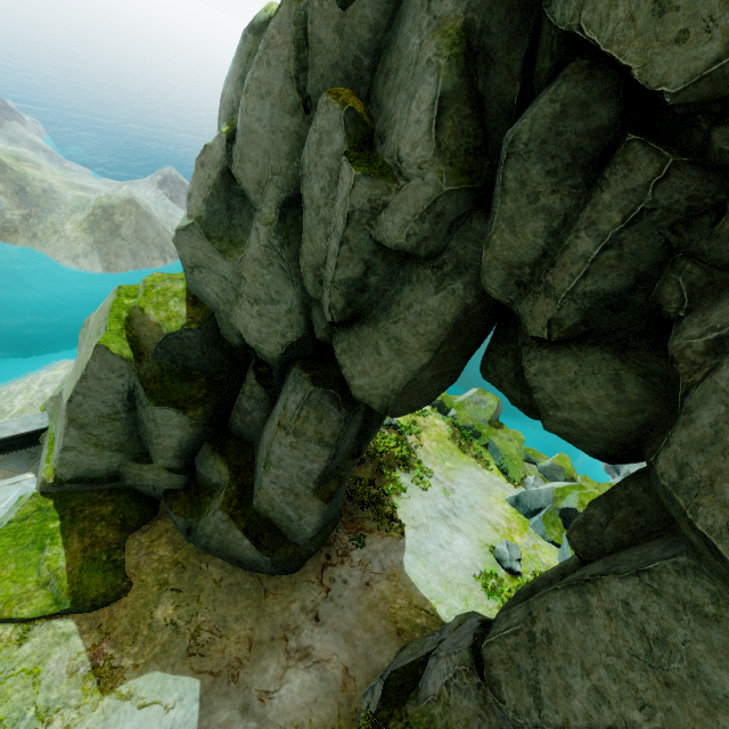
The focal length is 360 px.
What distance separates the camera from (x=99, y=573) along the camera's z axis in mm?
9945

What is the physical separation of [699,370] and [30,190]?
5104cm

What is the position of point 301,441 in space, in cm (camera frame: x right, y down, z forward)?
(-168, 204, 968)

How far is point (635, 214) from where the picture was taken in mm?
3105

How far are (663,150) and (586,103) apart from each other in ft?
3.14

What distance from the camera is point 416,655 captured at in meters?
8.07

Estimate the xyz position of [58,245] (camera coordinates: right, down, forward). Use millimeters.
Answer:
(-29420, -11450, 35062)

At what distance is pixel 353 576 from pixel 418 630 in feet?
8.40

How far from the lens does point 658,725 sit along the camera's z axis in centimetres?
315

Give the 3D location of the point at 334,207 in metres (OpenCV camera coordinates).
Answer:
(-0.47, -2.42, 5.63)

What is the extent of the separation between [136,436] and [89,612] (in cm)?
459

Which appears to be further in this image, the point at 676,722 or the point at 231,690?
the point at 231,690

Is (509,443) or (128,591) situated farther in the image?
(509,443)

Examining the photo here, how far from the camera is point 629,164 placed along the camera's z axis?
310cm

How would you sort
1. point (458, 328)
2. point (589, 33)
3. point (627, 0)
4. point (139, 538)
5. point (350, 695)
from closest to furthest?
point (627, 0) < point (589, 33) < point (458, 328) < point (350, 695) < point (139, 538)

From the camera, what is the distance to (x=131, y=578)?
33.8 feet

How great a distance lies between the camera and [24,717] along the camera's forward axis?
7.95m

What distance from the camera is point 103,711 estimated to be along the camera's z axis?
27.5 feet

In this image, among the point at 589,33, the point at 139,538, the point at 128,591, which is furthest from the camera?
the point at 139,538

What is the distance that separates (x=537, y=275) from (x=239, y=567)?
1182 centimetres

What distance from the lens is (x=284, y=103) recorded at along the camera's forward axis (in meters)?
6.05

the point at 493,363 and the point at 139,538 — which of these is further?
the point at 139,538

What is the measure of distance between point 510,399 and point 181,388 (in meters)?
8.99
